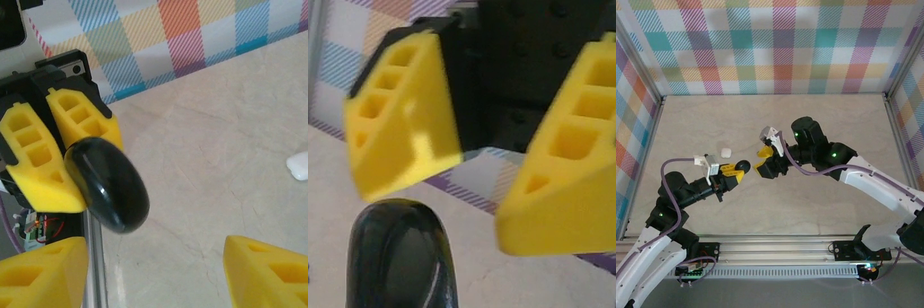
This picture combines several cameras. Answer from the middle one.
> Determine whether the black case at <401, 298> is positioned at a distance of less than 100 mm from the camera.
yes
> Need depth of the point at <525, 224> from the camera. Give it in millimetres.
112 mm
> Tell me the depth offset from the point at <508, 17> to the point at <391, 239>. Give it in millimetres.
-94 mm
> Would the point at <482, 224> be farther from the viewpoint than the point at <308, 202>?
yes
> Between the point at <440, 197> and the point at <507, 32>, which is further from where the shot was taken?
the point at <440, 197>
